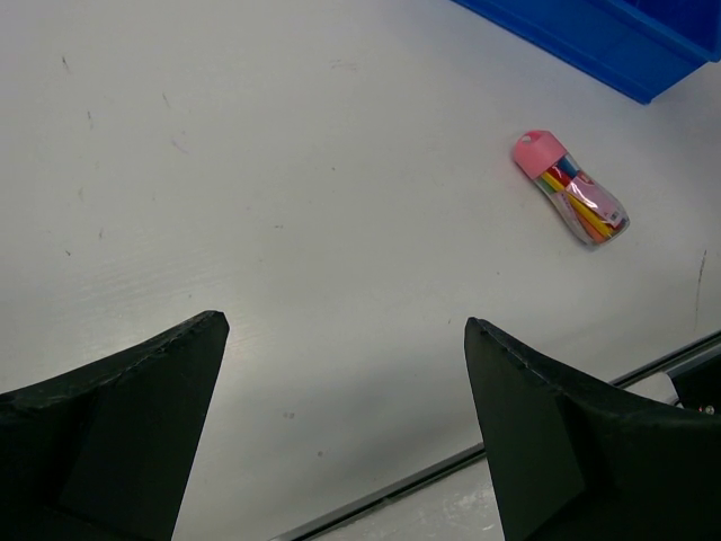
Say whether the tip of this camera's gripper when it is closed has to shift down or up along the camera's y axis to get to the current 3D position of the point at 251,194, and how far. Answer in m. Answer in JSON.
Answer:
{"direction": "up", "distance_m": 0.087}

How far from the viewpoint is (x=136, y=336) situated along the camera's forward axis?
0.345 meters

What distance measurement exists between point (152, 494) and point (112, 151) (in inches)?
13.79

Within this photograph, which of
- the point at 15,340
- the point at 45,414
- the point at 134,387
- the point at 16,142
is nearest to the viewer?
the point at 45,414

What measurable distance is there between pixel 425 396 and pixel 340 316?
102 millimetres

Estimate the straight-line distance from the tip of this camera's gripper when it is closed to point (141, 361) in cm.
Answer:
6.7

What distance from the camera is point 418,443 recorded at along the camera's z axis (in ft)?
1.242

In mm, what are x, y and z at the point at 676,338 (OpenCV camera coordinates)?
(334, 68, 463)

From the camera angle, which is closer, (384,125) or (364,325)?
(364,325)

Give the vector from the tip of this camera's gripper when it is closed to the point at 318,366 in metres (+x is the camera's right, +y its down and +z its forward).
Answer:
(-0.030, 0.061, 0.223)

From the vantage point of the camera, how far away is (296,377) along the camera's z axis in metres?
0.367

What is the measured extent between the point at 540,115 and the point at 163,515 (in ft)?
1.663

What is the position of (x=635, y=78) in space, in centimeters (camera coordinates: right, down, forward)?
(31.2, -22.2, 49.5)

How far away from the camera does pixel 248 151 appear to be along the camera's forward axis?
0.398 meters

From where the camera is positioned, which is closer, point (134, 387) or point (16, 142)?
point (134, 387)

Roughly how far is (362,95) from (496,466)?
1.301ft

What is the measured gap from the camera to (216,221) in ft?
1.241

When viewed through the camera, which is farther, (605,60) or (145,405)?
(605,60)

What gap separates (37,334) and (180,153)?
18.1cm

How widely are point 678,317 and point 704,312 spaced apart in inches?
1.45

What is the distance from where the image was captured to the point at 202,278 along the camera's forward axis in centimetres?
36.6

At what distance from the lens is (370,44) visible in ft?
1.483

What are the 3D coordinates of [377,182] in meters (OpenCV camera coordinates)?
(0.017, -0.088, 0.421)

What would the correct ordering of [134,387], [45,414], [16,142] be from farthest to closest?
[16,142], [134,387], [45,414]

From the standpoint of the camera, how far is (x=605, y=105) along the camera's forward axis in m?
0.509

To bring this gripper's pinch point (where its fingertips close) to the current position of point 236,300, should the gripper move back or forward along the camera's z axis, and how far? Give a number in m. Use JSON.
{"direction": "forward", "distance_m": 0.219}

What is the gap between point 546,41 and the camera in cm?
49.3
